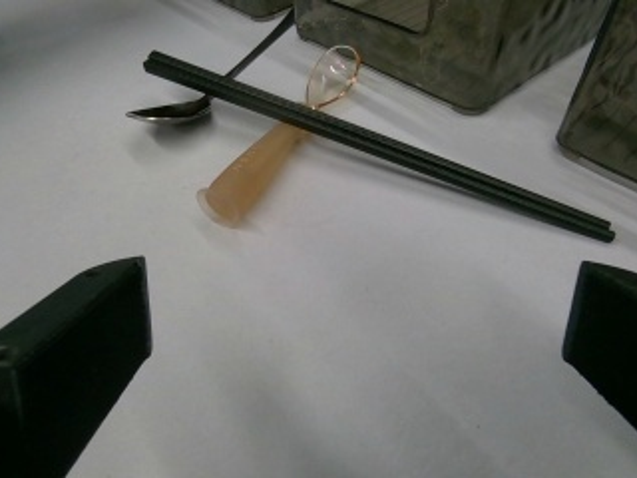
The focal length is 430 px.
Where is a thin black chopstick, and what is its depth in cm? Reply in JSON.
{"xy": [168, 66], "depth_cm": 22.6}
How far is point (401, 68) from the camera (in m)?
0.23
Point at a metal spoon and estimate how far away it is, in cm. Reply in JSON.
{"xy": [176, 114], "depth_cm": 22.9}
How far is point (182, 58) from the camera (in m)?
0.29
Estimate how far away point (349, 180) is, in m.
0.20
